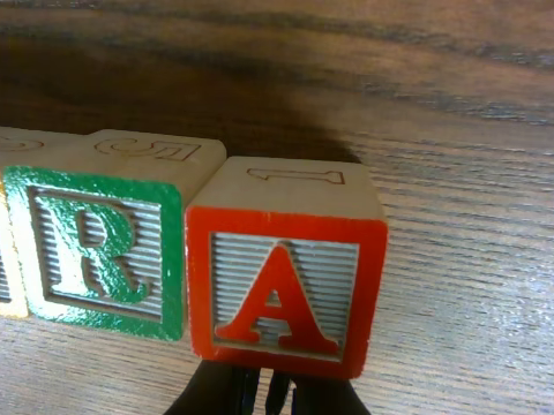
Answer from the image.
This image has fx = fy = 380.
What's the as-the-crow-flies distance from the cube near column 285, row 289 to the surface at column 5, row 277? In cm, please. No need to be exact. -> Approximately 5 cm
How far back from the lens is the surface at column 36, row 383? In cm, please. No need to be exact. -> Approximately 12 cm
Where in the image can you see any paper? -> Not found
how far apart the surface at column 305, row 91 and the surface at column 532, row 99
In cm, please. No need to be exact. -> Approximately 4 cm
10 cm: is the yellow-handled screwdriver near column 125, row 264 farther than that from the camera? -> No yellow-handled screwdriver visible
